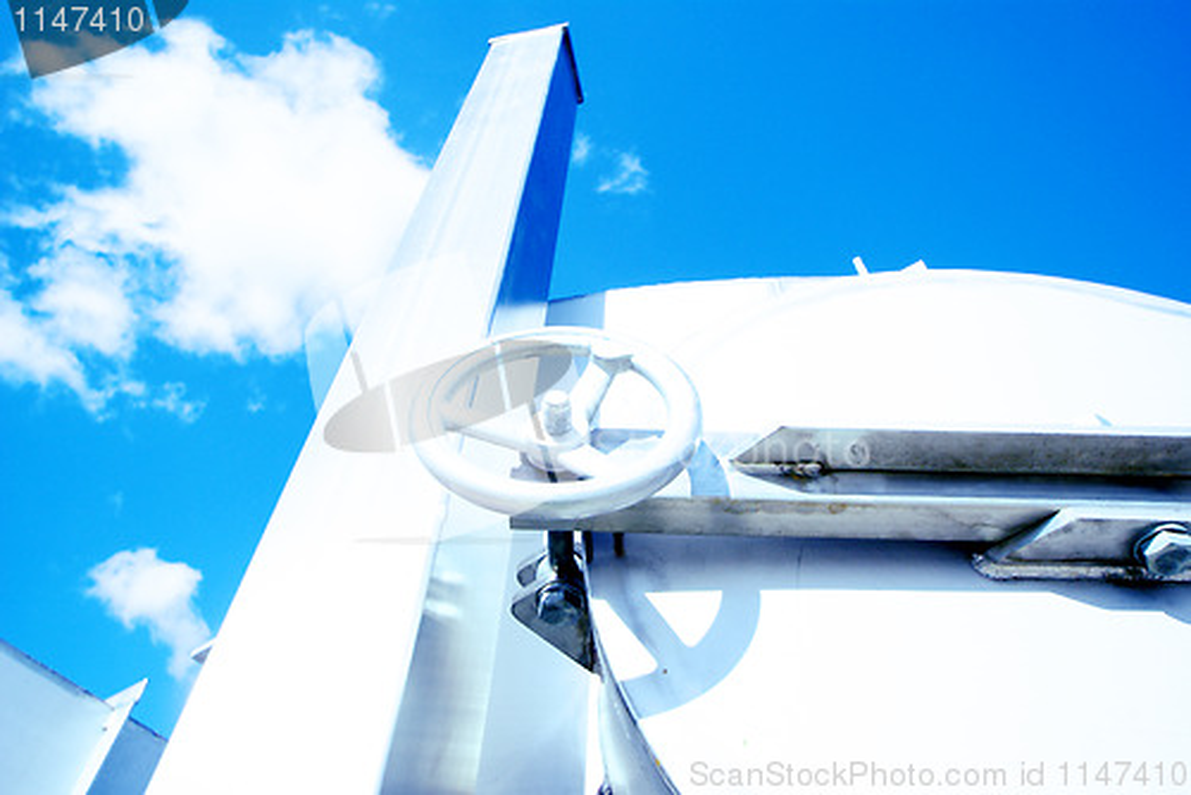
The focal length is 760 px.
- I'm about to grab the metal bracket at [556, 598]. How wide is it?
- 7 centimeters
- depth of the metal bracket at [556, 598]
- 70 centimeters
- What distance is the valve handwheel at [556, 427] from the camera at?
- 66 centimeters
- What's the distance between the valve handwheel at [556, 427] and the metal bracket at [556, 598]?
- 16 centimeters
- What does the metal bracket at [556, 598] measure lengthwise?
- 13 centimeters
